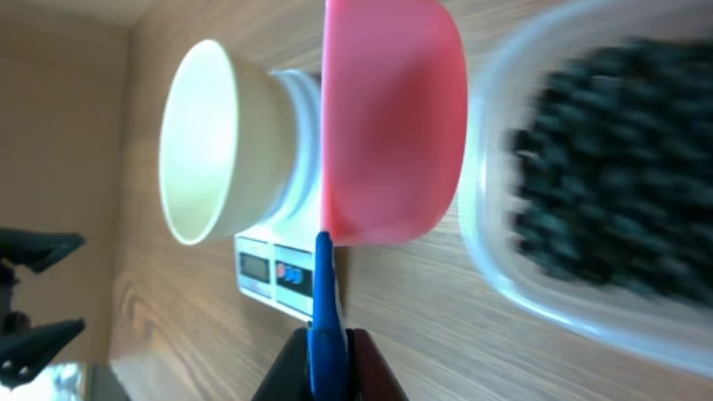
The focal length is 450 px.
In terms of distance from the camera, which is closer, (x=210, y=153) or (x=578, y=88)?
(x=578, y=88)

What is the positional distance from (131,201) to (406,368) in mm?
803

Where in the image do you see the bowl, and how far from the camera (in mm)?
[207, 139], 436 mm

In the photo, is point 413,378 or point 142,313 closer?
point 413,378

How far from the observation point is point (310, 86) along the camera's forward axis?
0.38 meters

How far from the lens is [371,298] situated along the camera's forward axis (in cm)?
34.4

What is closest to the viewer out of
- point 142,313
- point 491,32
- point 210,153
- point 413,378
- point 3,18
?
point 491,32

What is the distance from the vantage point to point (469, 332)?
10.86 inches

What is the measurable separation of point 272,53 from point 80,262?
0.80 metres

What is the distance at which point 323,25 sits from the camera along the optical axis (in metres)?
0.41

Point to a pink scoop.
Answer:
(395, 113)

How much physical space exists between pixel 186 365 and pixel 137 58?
68.1 centimetres

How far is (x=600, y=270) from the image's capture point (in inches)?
6.77

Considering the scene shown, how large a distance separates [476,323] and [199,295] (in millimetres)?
443

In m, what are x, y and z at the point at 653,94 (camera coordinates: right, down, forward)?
(0.104, -0.037, 0.161)

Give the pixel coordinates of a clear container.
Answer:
(502, 277)

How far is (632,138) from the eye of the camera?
162 millimetres

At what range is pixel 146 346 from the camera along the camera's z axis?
0.79 metres

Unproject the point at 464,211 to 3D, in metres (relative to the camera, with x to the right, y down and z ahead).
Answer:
(0.066, 0.007, 0.282)

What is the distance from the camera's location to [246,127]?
0.999 ft
